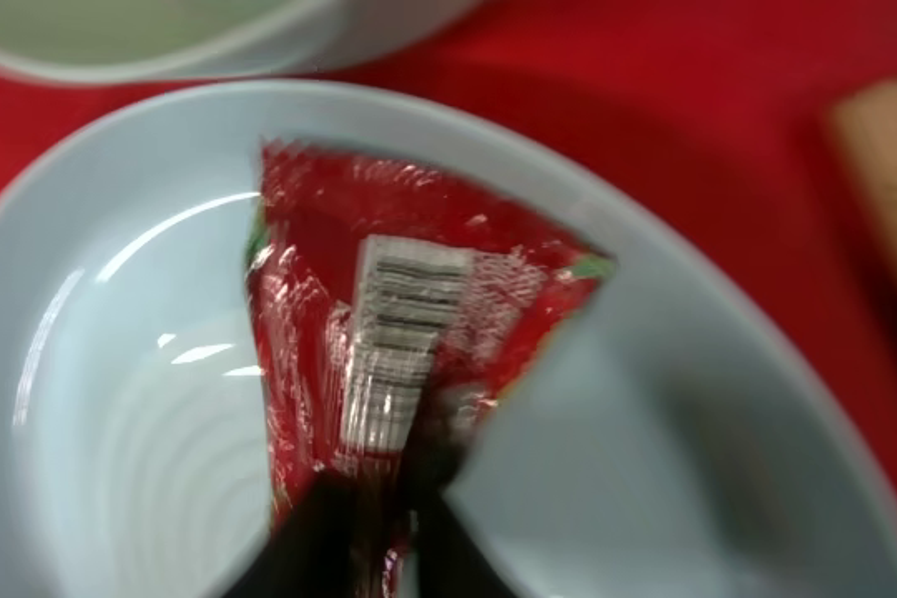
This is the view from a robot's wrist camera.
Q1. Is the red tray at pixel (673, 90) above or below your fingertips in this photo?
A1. above

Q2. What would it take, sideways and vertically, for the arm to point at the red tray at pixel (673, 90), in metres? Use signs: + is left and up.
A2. -0.043, 0.066

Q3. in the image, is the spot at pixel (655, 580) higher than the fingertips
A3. no

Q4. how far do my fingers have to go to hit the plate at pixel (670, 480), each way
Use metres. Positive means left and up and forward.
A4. -0.045, 0.012, -0.009

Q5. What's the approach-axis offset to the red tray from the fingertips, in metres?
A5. 0.010

